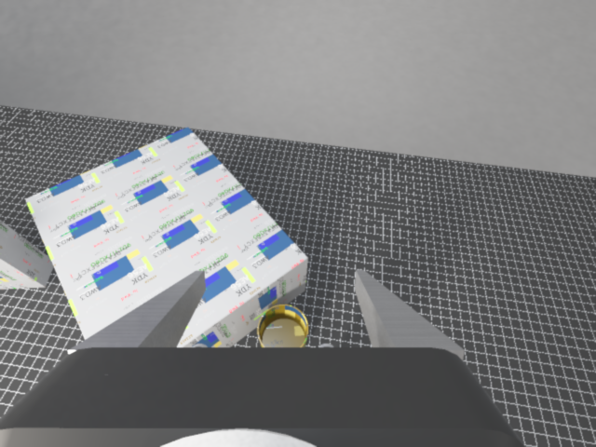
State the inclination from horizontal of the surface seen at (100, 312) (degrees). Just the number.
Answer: 0
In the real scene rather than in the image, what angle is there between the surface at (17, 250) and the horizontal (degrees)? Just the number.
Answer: 90
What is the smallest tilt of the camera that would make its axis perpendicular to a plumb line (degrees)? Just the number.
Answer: 56
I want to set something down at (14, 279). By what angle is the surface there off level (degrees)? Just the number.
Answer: 90
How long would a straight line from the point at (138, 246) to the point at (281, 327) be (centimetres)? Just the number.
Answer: 18
